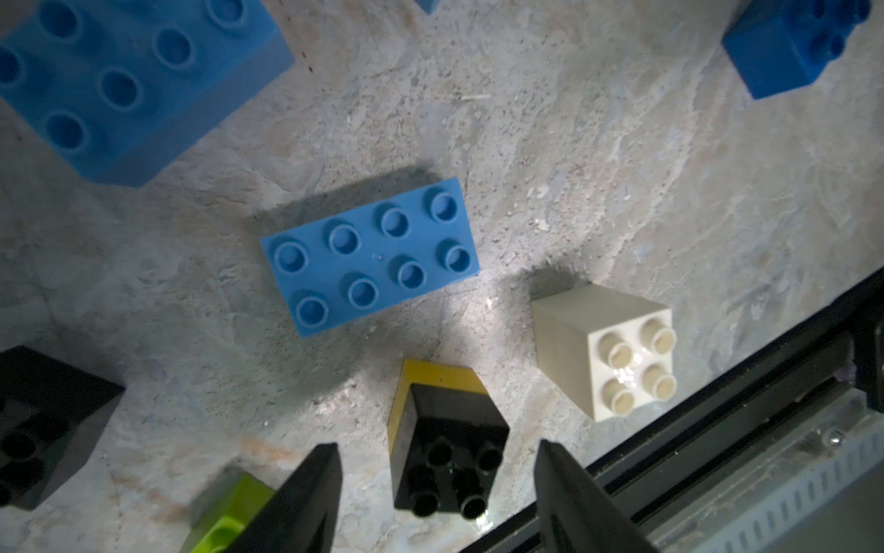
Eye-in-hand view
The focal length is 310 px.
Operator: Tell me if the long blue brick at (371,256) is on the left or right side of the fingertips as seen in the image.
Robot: left
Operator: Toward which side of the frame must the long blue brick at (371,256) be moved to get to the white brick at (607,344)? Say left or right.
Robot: right
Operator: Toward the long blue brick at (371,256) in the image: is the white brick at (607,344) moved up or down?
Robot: up
